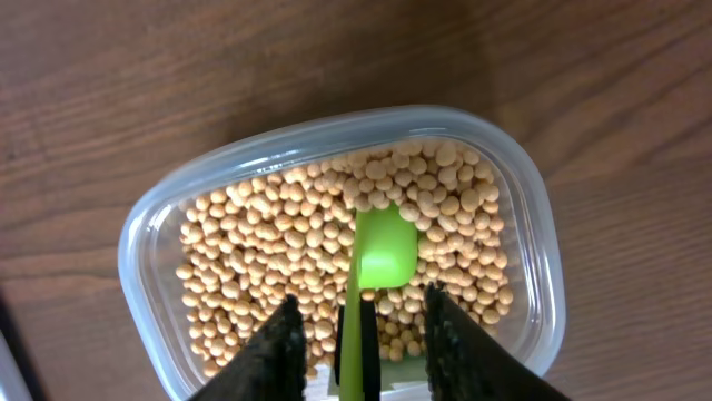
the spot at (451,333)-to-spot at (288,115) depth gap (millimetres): 117
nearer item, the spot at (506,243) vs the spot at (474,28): spot at (506,243)
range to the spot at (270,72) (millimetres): 188
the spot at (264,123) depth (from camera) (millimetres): 194
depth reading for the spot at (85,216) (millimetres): 215
